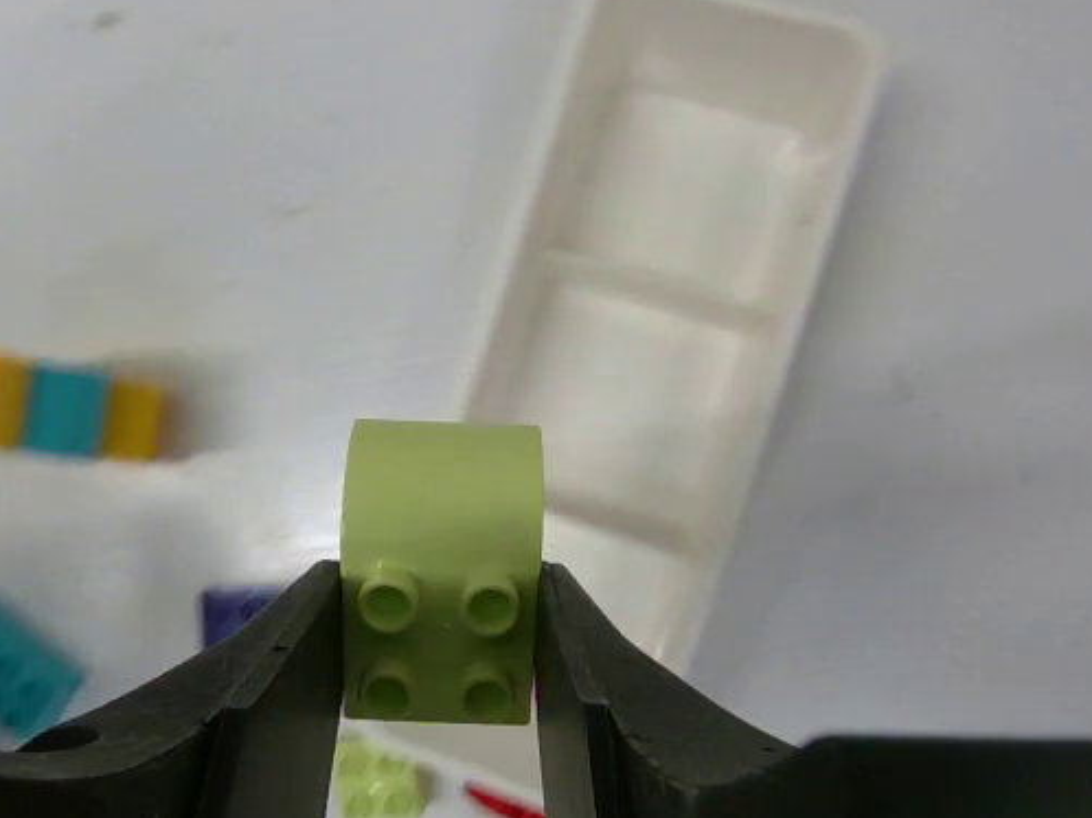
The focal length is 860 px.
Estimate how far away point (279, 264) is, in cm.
35.4
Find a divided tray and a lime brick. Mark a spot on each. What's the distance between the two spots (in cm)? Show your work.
Divided tray: pixel (744, 9), depth: about 27.3 cm
Lime brick: pixel (441, 601), depth: about 13.4 cm
Offset in the image plane: about 19.2 cm
Depth offset = 27.3 - 13.4 = 13.9 cm
Straight-line distance = sqrt(offset in the image plane^2 + depth offset^2) = sqrt(19.2^2 + 13.9^2) = 23.7 cm
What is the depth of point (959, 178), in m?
0.317
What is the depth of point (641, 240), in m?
0.329
